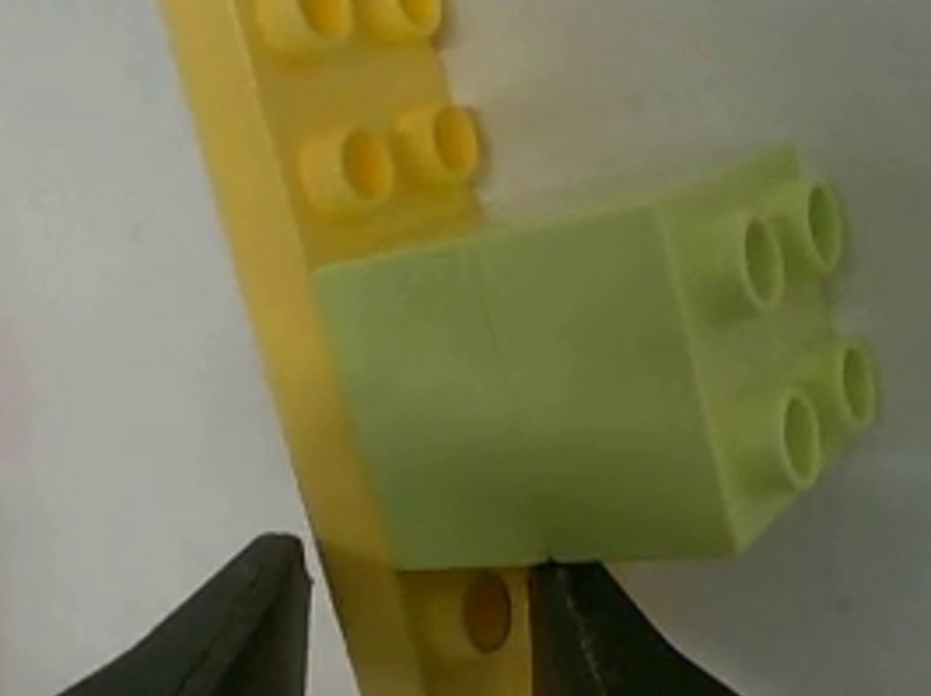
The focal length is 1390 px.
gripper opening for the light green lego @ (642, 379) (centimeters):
3.1
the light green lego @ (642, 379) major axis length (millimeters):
47
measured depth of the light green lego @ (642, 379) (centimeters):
11.7
